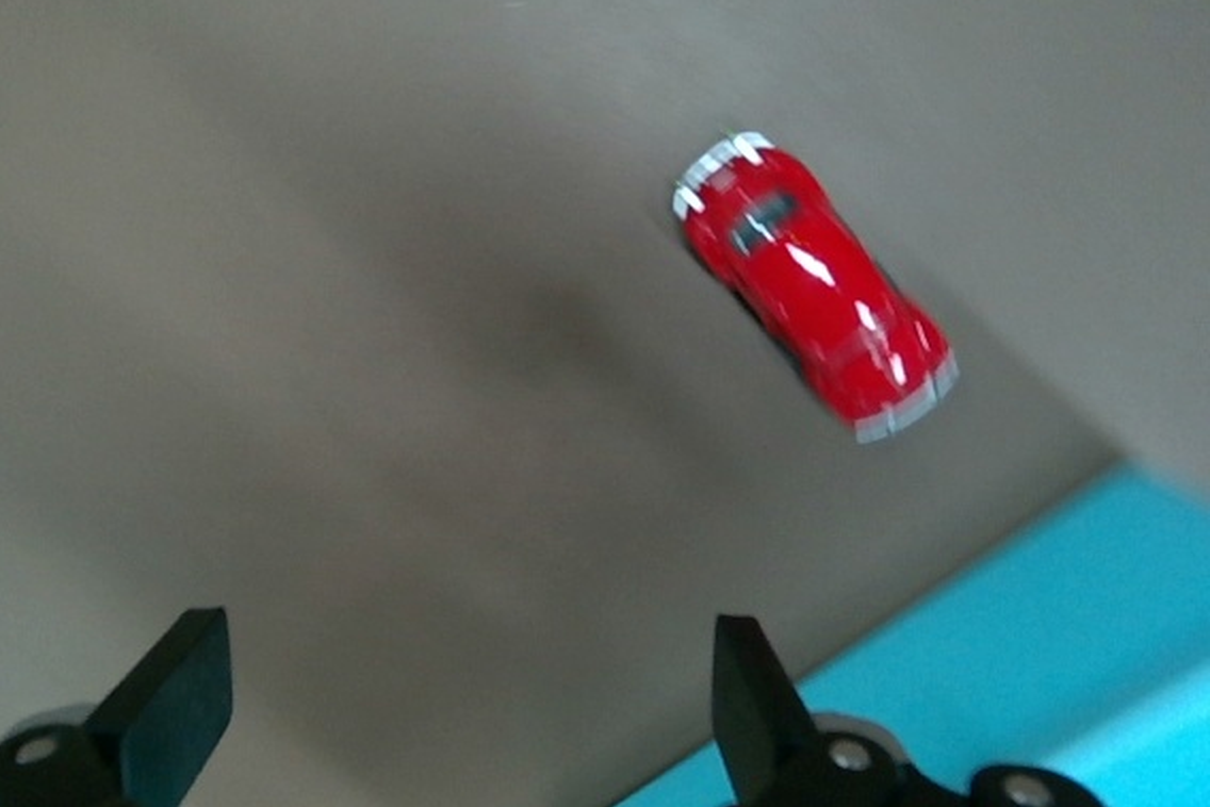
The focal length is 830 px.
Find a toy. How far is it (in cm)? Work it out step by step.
Position in the image: (757, 216)
Opposite edges: (765, 326), (860, 244)
Apparent size = sqrt((860 - 765)^2 + (326 - 244)^2) = 125 px
Physical size: about 4.0 cm
Distance = focal length * physical size / apparent size = 830 * 4.0 / 125 = 26.6 cm
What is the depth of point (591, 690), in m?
0.347
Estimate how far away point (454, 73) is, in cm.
29.0
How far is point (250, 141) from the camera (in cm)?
30.2
